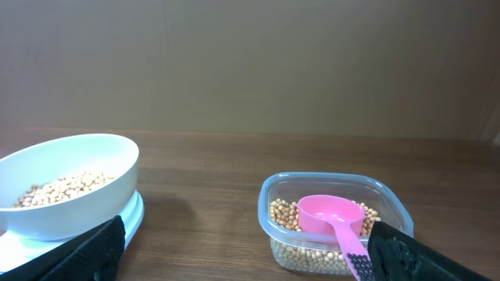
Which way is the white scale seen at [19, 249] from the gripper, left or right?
left
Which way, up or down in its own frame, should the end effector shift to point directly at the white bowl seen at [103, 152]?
down
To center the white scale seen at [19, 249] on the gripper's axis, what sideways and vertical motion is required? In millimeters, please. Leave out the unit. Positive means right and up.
-249, -152
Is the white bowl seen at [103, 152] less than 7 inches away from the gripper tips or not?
no
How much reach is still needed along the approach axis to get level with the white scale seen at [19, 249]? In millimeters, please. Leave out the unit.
126
